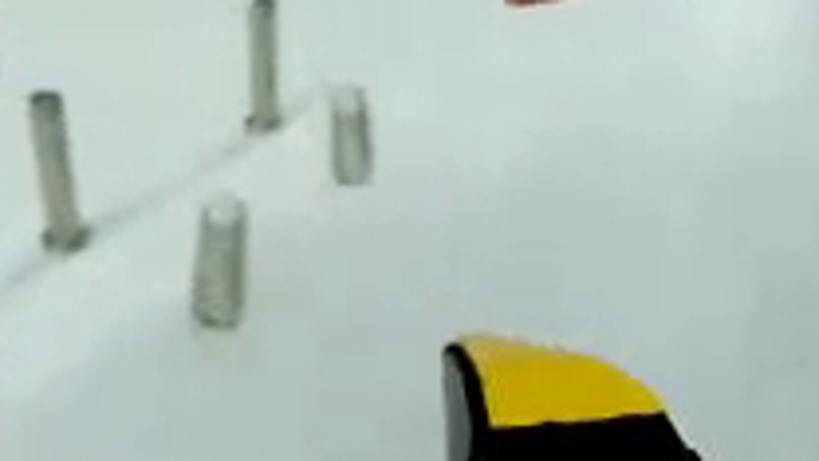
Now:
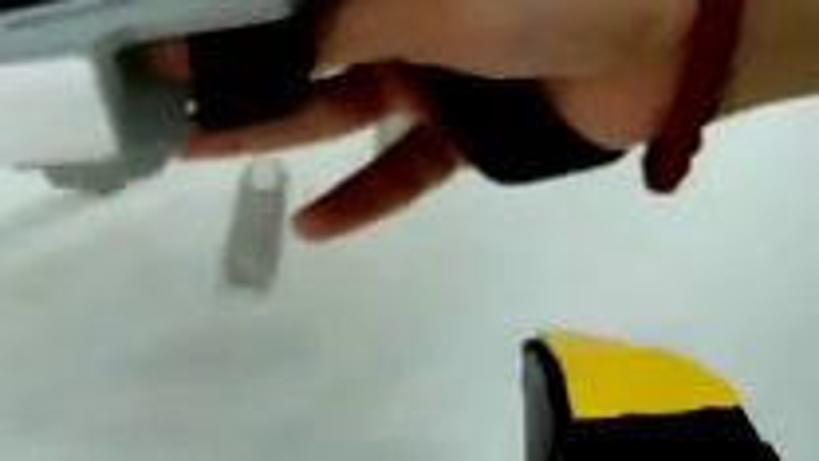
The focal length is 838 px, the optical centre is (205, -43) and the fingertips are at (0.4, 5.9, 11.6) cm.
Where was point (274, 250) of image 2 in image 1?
[240, 283]
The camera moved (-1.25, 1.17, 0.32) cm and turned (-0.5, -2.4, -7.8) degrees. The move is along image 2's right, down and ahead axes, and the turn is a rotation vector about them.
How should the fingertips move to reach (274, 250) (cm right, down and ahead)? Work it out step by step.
Same point in image 1: (240, 283)
Lens distortion: too large to triangulate
Depth by eye ≈ 24.4 cm
Right of the camera ≈ 2.1 cm
Down from the camera ≈ 8.9 cm
From the fingertips = (right, down, depth) - fingertips = (2.1, 8.9, 24.4) - (0.4, 5.9, 11.6) = (1.7, 3.0, 12.8) cm
If I closed now, would that point be between the fingertips? no
